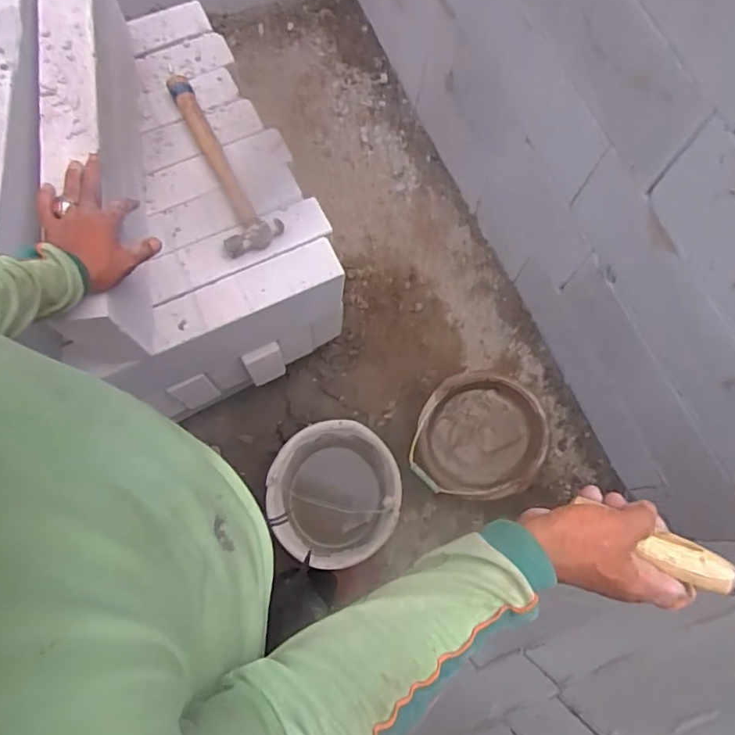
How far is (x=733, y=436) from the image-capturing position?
3.025 ft

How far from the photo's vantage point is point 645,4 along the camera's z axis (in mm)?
755

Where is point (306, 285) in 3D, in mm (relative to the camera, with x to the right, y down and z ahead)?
(-98, -134, 911)

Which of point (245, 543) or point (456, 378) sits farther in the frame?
point (456, 378)

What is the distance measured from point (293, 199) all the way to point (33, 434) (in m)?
0.734

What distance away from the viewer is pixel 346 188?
5.113ft

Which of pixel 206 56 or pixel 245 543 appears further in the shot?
pixel 206 56

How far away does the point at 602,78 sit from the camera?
2.884 feet

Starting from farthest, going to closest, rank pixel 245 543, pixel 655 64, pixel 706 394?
pixel 706 394
pixel 655 64
pixel 245 543

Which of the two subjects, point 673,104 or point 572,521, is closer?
point 572,521

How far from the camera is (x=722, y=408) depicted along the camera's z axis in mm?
919

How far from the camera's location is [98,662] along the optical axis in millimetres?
222

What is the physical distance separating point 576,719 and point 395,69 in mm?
1557

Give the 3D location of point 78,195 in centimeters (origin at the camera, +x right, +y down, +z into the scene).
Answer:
(-35.2, -21.0, 68.3)

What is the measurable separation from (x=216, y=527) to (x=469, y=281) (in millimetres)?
1162

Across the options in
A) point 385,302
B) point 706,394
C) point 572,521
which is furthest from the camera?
point 385,302

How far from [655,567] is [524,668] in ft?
1.610

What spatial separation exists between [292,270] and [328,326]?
27.4 cm

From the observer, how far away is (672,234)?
2.861 ft

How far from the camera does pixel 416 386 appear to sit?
1430 millimetres

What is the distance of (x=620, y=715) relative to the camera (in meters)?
0.614

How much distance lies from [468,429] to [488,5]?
883 millimetres

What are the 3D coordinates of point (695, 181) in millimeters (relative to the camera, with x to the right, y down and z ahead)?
(464, -263, 797)
